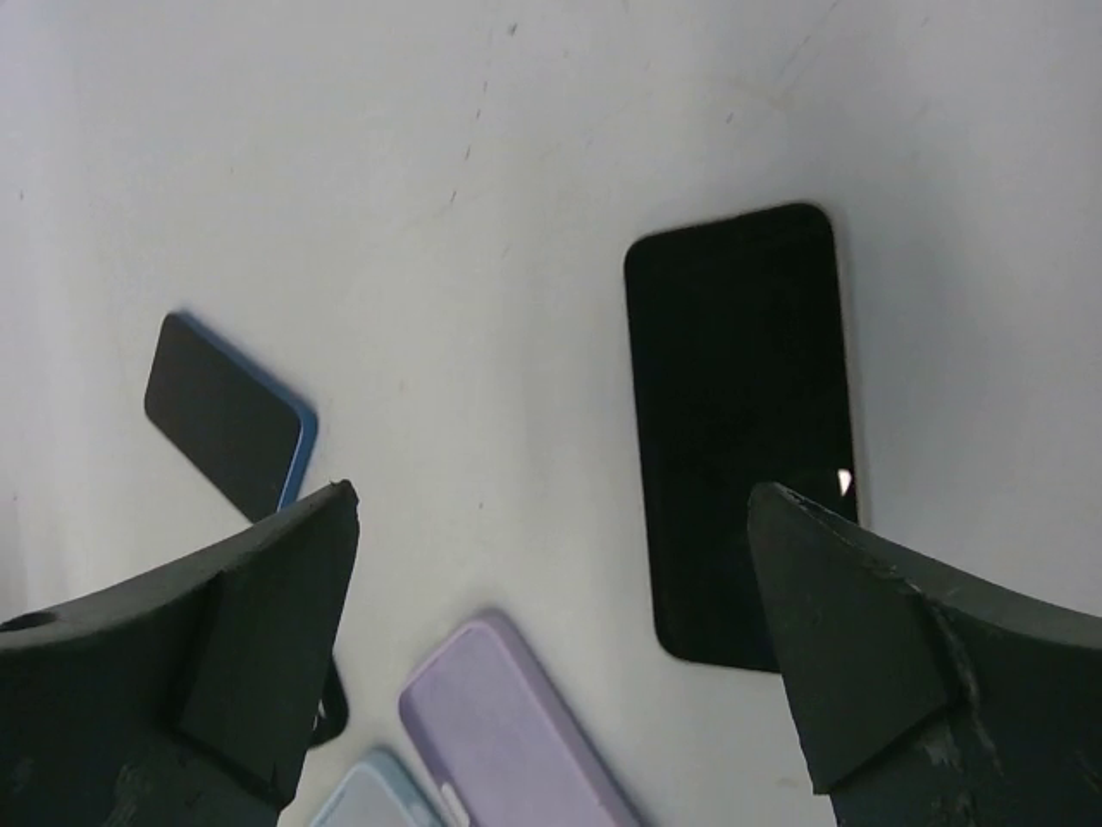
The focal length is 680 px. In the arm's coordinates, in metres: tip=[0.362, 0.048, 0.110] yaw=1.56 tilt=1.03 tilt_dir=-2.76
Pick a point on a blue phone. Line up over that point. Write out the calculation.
Blue phone: pixel (231, 417)
Going straight down, the gripper lands at: (697, 475)
Error right in the picture ≈ -0.262 m
Error up in the picture ≈ 0.023 m
Picture right, in the arm's axes = (cos(yaw), sin(yaw)) = (cos(1.56), sin(1.56)) = (0.011, 1.000)
Picture up, in the arm's axes = (-sin(yaw), cos(yaw)) = (-1.000, 0.011)
Move = error right × picture right + error up × picture up = -0.262 × (0.011, 1.000) + 0.023 × (-1.000, 0.011) = (-0.026, -0.262) m
Target = tip + move = (0.362, 0.048) + (-0.026, -0.262) = (0.336, -0.214) m
Distance to move = √((-0.026)² + (-0.262)²) = 0.263 m
Lined up before moving (within 0.02 m)? 0.263 ≥ 0.02, so no
